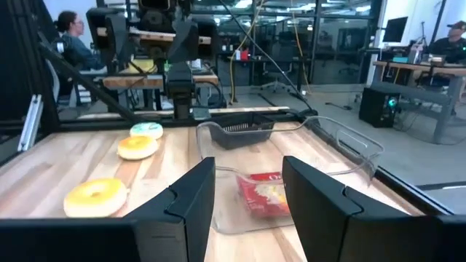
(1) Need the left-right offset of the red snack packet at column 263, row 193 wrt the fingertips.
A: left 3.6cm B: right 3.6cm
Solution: B
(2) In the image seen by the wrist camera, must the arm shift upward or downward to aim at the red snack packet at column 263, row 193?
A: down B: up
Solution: A
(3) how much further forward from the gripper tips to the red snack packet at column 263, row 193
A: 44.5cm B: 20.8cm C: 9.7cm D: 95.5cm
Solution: B
